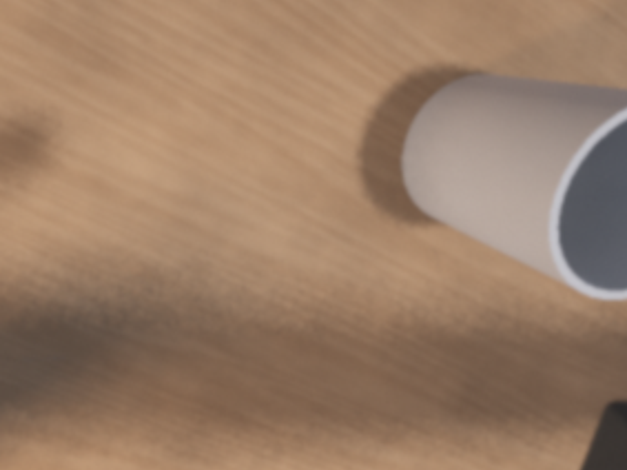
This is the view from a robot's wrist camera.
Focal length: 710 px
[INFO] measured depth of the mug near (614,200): 13 inches.
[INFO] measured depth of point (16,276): 12 inches.
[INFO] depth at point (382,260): 14 inches.
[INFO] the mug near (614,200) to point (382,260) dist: 4 inches.
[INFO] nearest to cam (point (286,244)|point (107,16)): Point (107,16).
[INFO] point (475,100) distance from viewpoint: 13 inches.
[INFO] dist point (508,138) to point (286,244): 4 inches.
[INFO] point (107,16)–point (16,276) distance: 5 inches.
